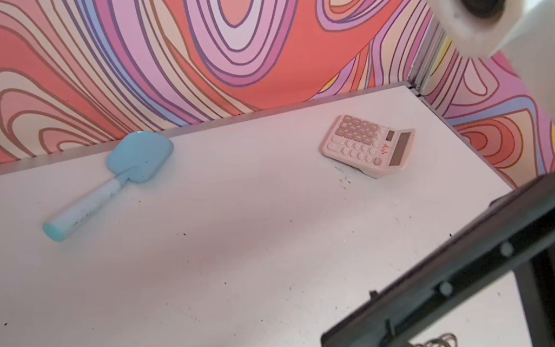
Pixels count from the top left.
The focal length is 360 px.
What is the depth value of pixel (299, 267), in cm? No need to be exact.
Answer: about 48cm
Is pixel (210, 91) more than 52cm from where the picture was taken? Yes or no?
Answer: yes
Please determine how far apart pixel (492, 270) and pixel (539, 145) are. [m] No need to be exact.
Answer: about 0.74m
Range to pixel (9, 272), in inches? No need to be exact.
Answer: about 17in
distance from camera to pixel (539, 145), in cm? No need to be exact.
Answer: about 65cm
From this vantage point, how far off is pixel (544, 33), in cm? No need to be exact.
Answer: about 10cm
